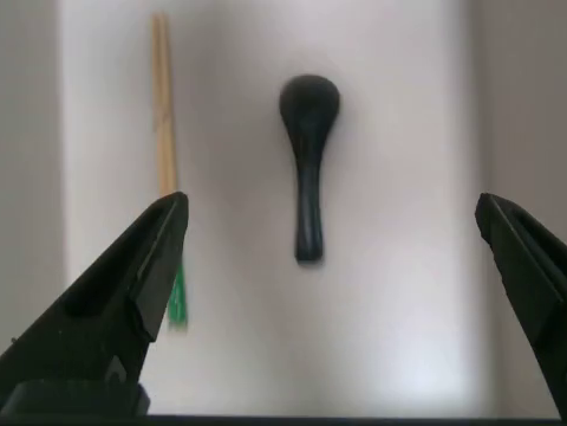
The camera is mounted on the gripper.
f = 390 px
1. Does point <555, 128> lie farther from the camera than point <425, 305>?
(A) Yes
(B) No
B
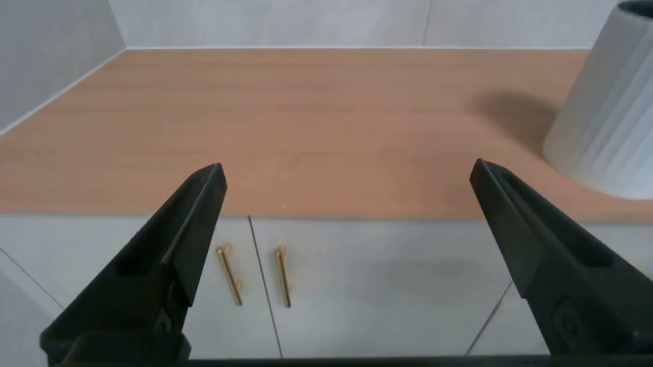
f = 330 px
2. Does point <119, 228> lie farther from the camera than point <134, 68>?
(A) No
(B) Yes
A
